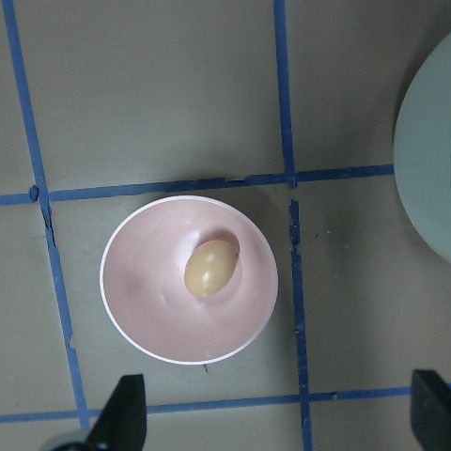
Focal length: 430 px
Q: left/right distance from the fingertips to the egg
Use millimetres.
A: 37 millimeters left to line up with the egg.
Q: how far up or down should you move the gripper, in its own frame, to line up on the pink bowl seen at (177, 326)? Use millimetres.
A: You'd move 53 millimeters down.
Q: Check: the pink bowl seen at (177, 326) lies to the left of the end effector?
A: Yes
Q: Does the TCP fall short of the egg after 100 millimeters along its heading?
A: Yes
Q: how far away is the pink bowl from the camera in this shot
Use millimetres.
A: Maybe 382 millimeters.
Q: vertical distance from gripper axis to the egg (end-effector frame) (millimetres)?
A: Move 3 millimeters up.
